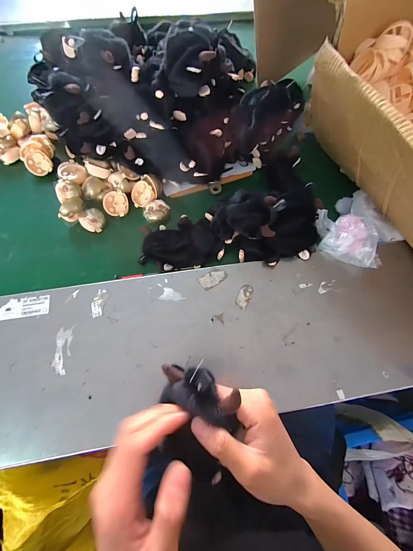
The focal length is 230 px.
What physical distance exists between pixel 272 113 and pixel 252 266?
0.927 feet

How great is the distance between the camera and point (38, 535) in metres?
0.427

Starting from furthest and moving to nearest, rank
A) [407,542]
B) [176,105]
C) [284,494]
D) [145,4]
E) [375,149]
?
[145,4] → [407,542] → [176,105] → [375,149] → [284,494]

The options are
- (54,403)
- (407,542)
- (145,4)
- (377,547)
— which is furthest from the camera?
(145,4)

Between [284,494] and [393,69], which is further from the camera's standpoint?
[393,69]

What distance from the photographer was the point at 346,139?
1.388ft

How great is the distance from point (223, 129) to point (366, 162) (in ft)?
0.861

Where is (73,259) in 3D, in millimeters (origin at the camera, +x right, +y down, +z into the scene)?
(-254, -30, 449)

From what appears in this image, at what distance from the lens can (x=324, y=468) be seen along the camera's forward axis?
0.415 metres

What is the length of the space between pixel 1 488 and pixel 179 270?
46.2 centimetres

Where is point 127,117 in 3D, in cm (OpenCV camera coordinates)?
(-13.9, -27.8, 41.3)

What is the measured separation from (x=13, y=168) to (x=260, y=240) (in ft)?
1.799

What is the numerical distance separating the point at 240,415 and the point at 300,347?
194mm

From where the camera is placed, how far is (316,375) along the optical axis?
1.180ft

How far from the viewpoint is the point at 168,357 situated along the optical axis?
0.360m

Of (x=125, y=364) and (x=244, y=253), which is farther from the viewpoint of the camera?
(x=244, y=253)

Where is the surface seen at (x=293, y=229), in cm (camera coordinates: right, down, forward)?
(15.2, -8.1, 41.2)

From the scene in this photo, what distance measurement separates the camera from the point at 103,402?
1.106ft

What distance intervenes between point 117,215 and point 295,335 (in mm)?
397

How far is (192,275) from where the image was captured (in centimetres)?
40.8

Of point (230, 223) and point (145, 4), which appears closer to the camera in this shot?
point (230, 223)

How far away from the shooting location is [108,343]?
363 mm

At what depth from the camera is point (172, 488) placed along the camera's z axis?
0.185 meters
